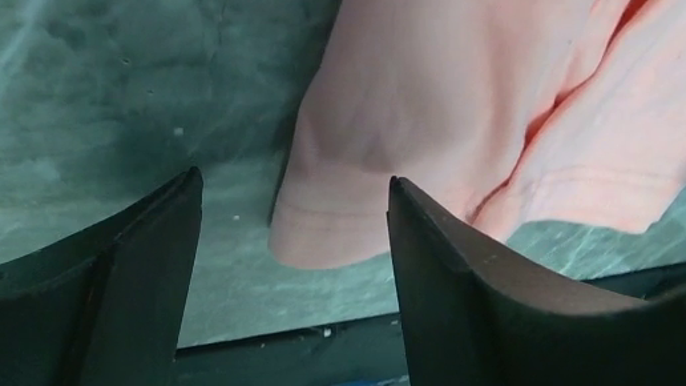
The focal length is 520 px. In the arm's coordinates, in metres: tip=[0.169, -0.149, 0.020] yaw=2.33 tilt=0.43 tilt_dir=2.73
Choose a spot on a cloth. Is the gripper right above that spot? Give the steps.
Cloth: pixel (533, 56)
Where the gripper would land: (287, 172)
Offset right in the image ≈ 0.072 m
Offset up in the image ≈ 0.029 m
Image right, in the arm's axes = (cos(yaw), sin(yaw)) = (cos(2.33), sin(2.33)) = (-0.688, 0.725)
Image up, in the arm's axes = (-sin(yaw), cos(yaw)) = (-0.725, -0.688)
Move = offset right × image right + offset up × image up = 0.072 × (-0.688, 0.725) + 0.029 × (-0.725, -0.688) = (-0.071, 0.032) m
Goal = tip + move = (0.169, -0.149) + (-0.071, 0.032) = (0.098, -0.117) m
Length of the move = √((-0.071)² + 0.032²) = 0.078 m
Lined up (within 0.02 m)? 0.078 ≥ 0.02, so no
